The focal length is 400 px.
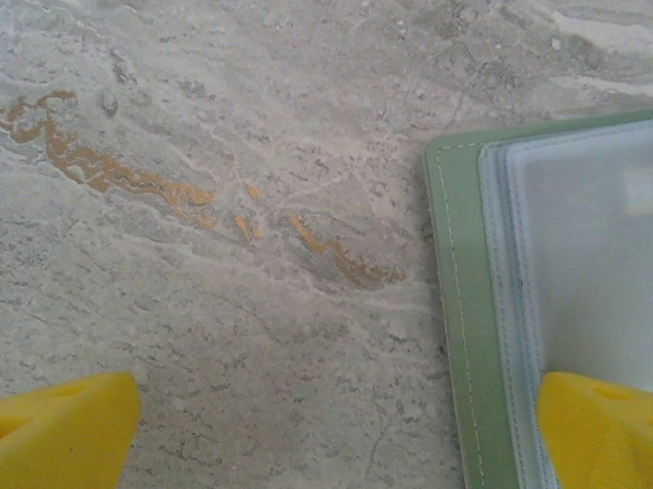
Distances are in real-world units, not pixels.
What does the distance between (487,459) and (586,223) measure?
0.210 feet

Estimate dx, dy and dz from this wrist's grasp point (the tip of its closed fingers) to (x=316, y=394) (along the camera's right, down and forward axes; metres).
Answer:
(-0.005, 0.004, 0.012)

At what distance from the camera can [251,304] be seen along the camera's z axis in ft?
0.348

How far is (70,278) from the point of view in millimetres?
108

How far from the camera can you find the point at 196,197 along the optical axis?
0.107 m

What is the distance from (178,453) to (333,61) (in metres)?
0.113

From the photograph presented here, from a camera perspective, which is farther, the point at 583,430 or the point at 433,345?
the point at 433,345

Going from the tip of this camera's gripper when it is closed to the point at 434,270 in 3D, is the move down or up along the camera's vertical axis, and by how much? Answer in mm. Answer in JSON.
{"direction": "up", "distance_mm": 28}

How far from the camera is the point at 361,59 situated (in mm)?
106

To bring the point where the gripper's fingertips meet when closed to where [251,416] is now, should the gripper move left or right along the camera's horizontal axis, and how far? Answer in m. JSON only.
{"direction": "left", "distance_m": 0.022}

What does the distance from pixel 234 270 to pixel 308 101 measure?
4.9cm

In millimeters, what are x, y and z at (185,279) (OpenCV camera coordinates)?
(-39, 9, 107)

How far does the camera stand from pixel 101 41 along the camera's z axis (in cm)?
11.0

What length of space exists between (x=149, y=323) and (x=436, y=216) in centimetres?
8.1

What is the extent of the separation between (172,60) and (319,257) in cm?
6.7

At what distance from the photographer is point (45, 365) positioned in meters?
0.108

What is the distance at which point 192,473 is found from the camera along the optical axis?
0.346ft

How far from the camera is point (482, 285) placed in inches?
3.85

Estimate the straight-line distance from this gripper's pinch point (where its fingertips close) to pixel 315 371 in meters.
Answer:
0.013

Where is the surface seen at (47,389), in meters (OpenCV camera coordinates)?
(-0.057, 0.029, 0.080)

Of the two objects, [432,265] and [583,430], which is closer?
[583,430]

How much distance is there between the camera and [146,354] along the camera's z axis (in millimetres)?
107

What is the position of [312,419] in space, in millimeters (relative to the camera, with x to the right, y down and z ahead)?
(-5, 46, 104)
